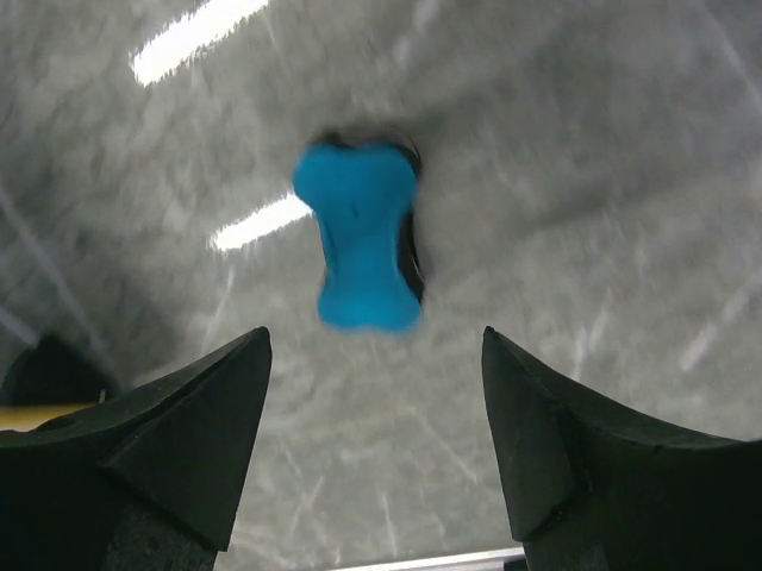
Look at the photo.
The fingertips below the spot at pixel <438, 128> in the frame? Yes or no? Yes
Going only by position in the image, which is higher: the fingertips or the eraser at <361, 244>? The eraser at <361, 244>
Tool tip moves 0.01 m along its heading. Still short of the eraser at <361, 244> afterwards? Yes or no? Yes
